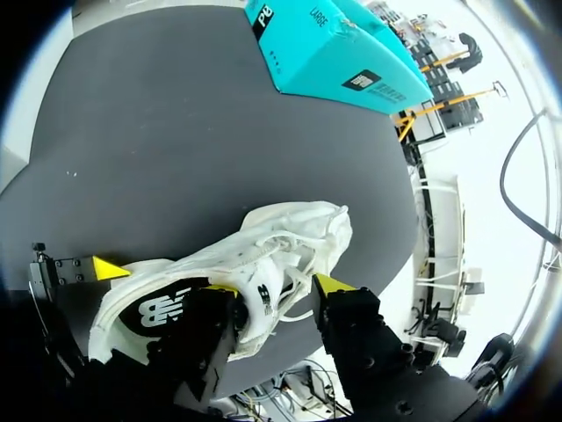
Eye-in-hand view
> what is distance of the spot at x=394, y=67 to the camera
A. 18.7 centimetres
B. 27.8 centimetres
A. 18.7 centimetres
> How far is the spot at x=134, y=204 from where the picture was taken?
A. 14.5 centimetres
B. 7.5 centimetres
A. 14.5 centimetres
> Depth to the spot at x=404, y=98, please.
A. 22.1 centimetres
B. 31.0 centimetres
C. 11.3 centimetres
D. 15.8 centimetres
B. 31.0 centimetres
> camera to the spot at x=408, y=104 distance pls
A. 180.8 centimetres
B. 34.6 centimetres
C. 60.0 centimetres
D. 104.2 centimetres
B. 34.6 centimetres
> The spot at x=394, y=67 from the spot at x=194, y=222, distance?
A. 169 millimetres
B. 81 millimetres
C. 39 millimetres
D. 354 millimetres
D. 354 millimetres
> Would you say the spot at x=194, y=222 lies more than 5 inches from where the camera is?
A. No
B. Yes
B. Yes
